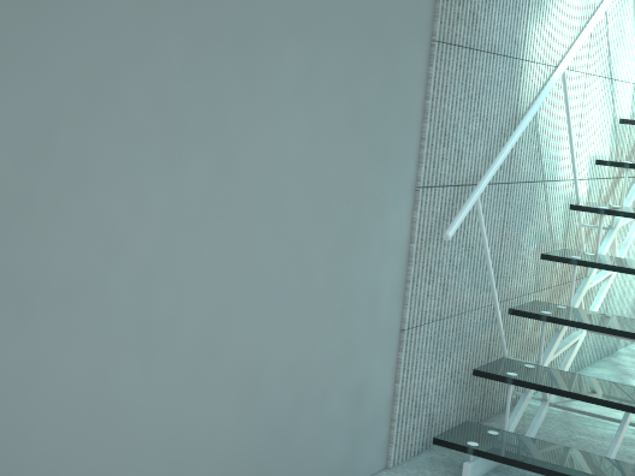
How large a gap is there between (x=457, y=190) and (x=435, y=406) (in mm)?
664

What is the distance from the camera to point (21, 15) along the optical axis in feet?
5.51

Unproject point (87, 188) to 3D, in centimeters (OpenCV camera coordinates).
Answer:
(-40, -9, 187)

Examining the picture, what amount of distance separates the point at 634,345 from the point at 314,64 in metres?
3.20

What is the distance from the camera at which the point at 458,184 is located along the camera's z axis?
3.17 meters

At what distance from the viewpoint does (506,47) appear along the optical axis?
3.32m

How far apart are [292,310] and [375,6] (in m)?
0.78

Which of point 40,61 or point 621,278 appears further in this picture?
point 621,278

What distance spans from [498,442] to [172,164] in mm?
1452

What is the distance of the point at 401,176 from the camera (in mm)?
2875

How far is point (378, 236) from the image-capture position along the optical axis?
282 centimetres

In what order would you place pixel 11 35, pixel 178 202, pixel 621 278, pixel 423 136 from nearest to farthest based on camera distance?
pixel 11 35
pixel 178 202
pixel 423 136
pixel 621 278

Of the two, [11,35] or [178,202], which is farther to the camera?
[178,202]

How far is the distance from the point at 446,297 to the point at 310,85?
1.03 m

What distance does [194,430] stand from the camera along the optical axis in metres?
2.25

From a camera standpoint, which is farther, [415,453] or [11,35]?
[415,453]

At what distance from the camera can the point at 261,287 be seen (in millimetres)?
2383

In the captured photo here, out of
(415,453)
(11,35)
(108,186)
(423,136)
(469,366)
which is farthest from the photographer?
(469,366)

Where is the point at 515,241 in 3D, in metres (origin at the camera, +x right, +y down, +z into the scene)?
(0.67, 0.01, 3.63)

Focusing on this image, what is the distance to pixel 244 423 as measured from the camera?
2.41 m

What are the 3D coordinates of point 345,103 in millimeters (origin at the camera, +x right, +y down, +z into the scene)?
(68, -325, 2573)

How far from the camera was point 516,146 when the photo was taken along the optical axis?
3.51 m

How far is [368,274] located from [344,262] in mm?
139
